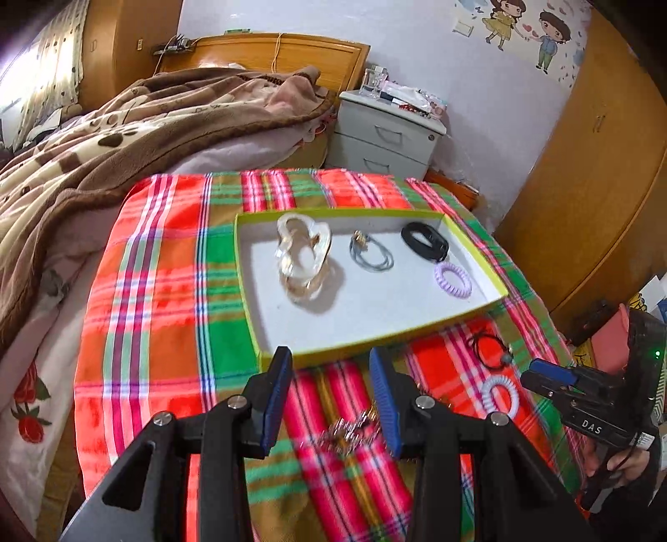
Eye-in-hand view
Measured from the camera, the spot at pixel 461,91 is 88.3 centimeters away.
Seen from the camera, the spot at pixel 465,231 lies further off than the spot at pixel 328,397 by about 20.5 centimeters.
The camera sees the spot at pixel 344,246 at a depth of 28.1 centimeters.
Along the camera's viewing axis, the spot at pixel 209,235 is 24.9 centimeters out.
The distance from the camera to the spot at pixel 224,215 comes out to 27.5 centimeters.
